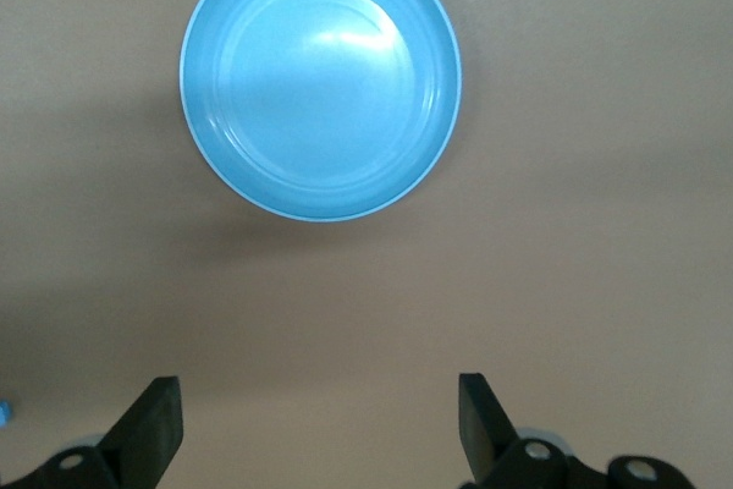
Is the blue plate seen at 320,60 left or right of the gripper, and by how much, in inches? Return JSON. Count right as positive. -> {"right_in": -0.4}
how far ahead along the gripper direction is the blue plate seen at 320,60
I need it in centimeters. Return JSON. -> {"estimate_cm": 20.2}
